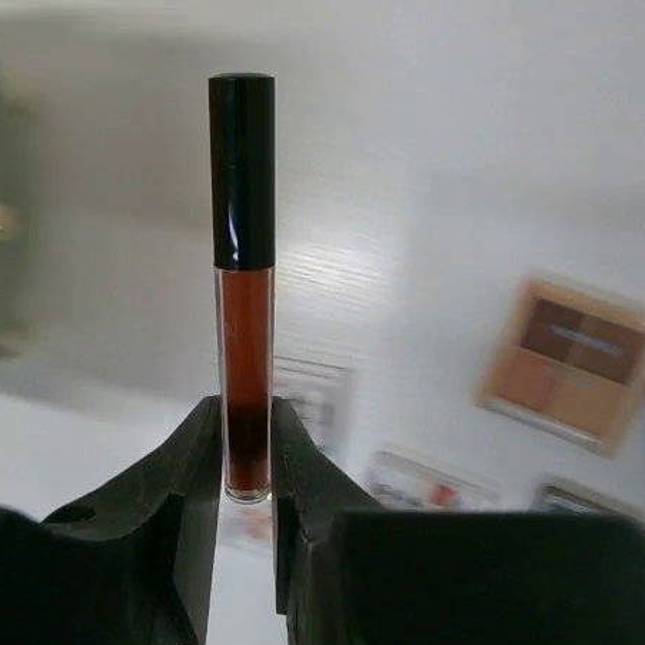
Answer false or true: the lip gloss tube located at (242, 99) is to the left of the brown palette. true
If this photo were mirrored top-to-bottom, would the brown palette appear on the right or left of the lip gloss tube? right
